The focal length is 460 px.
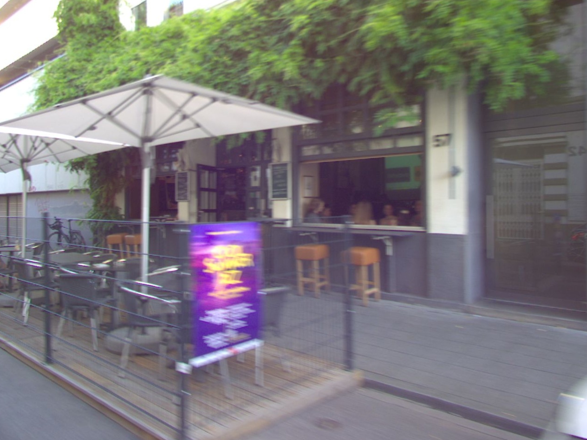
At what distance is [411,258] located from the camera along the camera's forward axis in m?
6.38

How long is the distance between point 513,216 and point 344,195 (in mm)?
6851

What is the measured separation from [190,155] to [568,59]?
6.61 metres

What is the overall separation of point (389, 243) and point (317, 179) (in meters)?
2.17

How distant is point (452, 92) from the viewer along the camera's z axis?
6.06m

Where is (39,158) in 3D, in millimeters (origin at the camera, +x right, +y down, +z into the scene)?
(-4540, -1068, 7859)

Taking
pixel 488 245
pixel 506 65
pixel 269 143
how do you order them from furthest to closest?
pixel 269 143 > pixel 488 245 > pixel 506 65

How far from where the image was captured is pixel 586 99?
5710 millimetres

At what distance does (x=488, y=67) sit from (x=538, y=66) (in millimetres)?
606

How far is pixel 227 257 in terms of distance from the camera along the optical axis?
10.8m

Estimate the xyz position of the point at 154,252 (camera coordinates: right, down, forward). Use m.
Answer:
(-3.20, 0.73, 10.42)

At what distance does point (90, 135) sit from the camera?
5.66 meters

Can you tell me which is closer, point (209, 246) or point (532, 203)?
point (532, 203)

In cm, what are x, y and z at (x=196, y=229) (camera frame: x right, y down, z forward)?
(-206, 21, 971)

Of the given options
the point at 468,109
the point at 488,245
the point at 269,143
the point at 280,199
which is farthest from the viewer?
the point at 269,143

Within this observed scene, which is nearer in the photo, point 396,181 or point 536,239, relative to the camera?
point 536,239

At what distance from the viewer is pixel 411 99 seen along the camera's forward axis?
580 centimetres

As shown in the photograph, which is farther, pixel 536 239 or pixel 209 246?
pixel 209 246

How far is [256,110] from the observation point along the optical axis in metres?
4.73

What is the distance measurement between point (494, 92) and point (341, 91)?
2466 millimetres

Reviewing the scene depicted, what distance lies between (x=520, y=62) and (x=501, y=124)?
40.8 inches

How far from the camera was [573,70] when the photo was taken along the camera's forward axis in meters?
5.77

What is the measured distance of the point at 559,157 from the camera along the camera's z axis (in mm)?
5806
